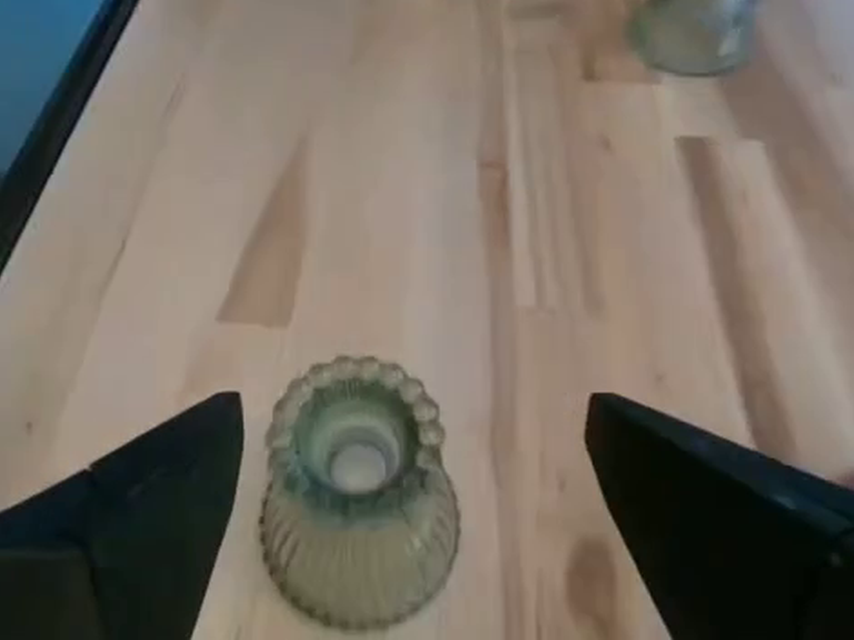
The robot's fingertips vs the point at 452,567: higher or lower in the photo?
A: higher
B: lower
A
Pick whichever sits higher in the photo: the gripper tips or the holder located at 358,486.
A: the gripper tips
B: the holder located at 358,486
A
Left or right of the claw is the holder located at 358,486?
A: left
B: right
A
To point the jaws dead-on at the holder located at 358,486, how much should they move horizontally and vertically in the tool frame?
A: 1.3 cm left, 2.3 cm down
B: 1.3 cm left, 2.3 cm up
A
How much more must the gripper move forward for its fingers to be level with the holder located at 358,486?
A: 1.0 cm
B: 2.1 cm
A
